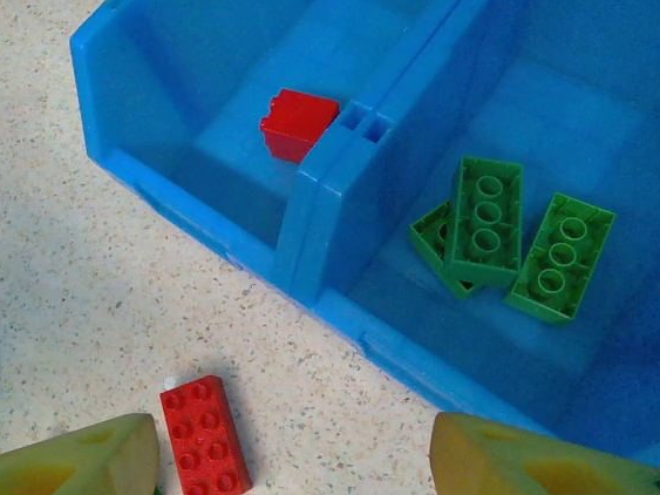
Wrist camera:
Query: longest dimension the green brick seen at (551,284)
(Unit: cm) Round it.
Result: 7 centimetres
